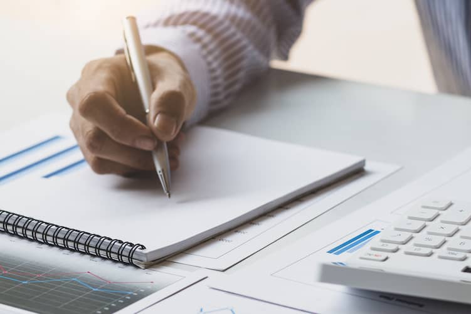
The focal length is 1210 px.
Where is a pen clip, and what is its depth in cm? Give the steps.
Location: (128, 58)
Opposite edges: (123, 32), (134, 82)
Size in pixels = √((134 - 123)² + (82 - 32)²) = 51 px
Real size ≈ 3.8 cm
Distance from the camera = focal length · real size / size in pixels = 1210 · 3.8 / 51 = 90.2 cm
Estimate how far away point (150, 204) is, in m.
0.81
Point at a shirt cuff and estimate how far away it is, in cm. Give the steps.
Location: (189, 60)
Opposite edges: (164, 27), (209, 109)
Size in pixels = √((209 - 164)² + (109 - 27)²) = 94 px
Real size ≈ 7.9 cm
Distance from the camera = focal length · real size / size in pixels = 1210 · 7.9 / 94 = 101.7 cm
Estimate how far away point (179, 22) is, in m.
1.06
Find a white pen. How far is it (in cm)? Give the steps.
Location: (145, 93)
Opposite edges: (127, 17), (170, 196)
Size in pixels = √((170 - 127)² + (196 - 17)²) = 184 px
Real size ≈ 13.5 cm
Distance from the camera = focal length · real size / size in pixels = 1210 · 13.5 / 184 = 88.8 cm
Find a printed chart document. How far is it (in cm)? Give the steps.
Location: (278, 222)
Opposite edges: (167, 259), (396, 165)
Size in pixels = √((396 - 167)² + (259 - 165)²) = 248 px
Real size ≈ 16.1 cm
Distance from the camera = focal length · real size / size in pixels = 1210 · 16.1 / 248 = 78.6 cm
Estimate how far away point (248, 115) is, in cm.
100.1
